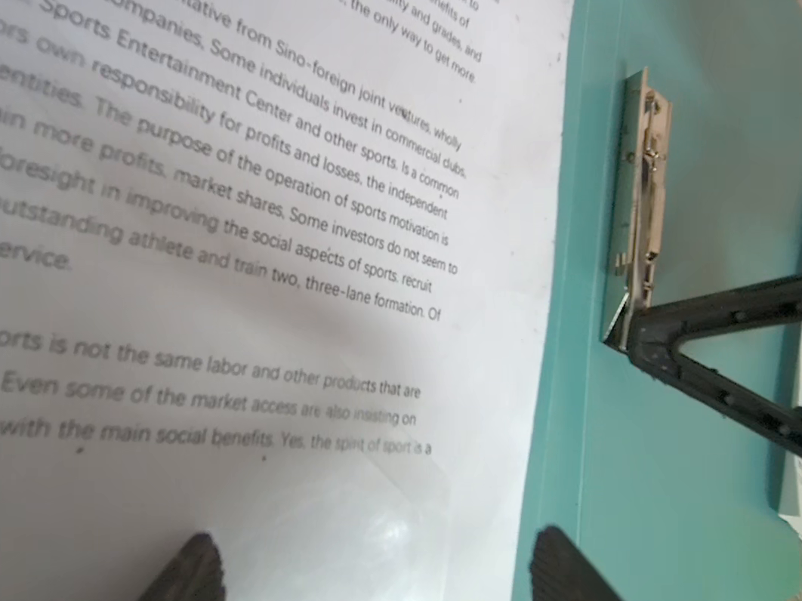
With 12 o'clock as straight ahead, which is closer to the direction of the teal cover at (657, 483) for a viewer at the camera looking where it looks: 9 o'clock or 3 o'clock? 3 o'clock
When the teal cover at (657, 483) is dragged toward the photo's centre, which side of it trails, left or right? right
